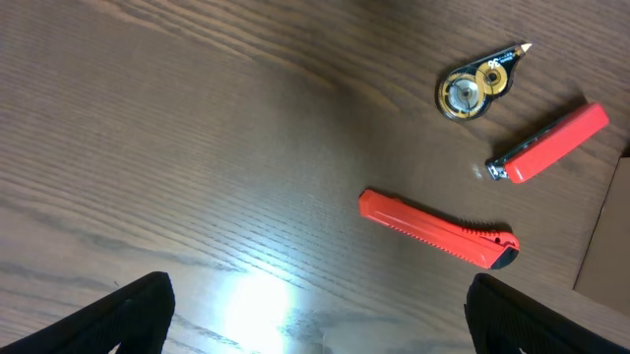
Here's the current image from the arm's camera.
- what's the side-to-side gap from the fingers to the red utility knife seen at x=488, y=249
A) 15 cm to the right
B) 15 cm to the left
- A
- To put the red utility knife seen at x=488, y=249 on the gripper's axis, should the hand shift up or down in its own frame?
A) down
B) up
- A
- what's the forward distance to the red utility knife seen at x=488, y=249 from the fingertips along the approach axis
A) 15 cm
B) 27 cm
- A
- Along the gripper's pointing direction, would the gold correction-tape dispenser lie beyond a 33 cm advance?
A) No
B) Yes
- A
